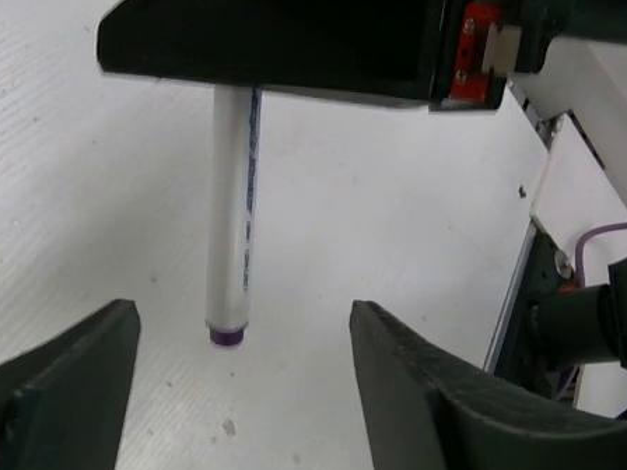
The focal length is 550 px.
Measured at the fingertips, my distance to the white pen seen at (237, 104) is 2.2 inches.
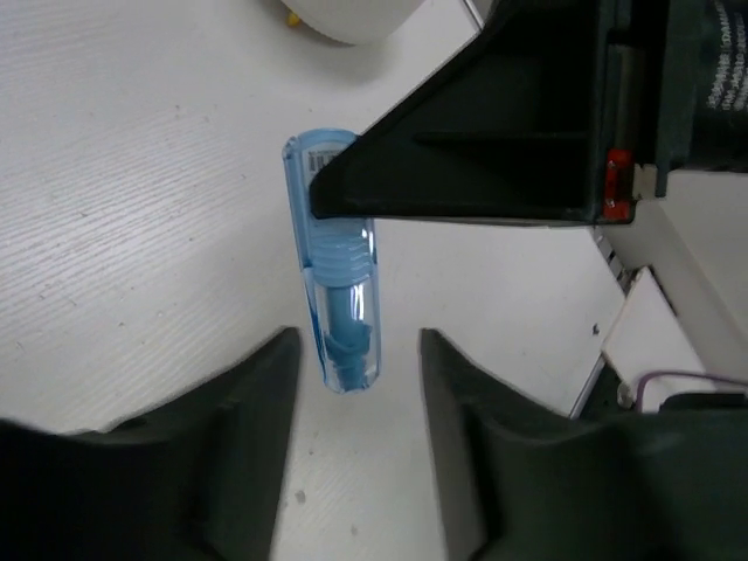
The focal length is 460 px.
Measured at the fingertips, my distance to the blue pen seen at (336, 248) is 1.2 inches.
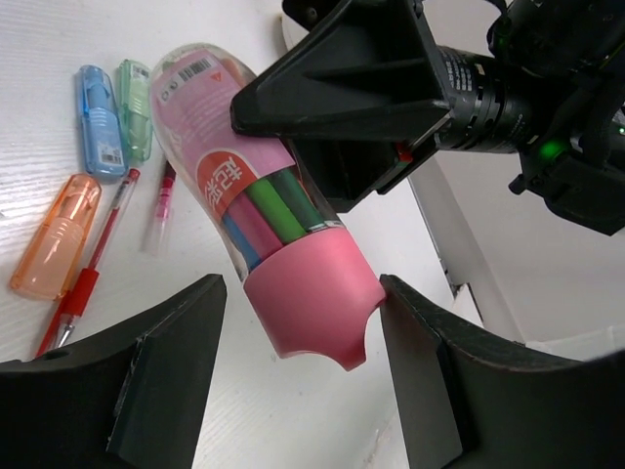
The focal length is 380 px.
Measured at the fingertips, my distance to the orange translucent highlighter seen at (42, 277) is 6.3 inches.
